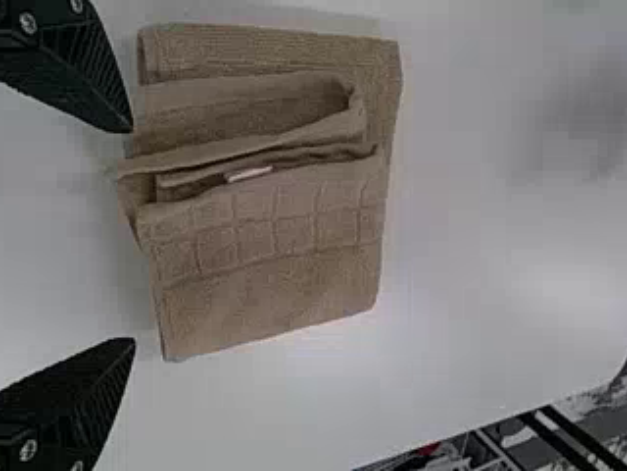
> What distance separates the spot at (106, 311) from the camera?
29.9 centimeters
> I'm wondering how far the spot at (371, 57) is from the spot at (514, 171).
20.9 centimeters
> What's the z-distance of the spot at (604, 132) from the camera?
46.1 centimeters
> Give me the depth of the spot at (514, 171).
42.4 centimeters
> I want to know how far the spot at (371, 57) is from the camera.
30.0 centimeters
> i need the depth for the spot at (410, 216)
38.7 centimeters
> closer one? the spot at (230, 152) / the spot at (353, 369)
The spot at (230, 152)
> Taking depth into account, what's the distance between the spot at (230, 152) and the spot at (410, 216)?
19.1 centimeters
